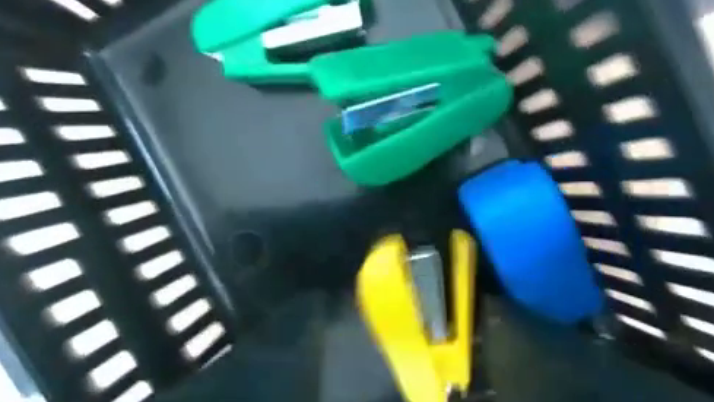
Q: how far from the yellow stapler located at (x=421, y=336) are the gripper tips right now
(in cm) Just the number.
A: 0.6
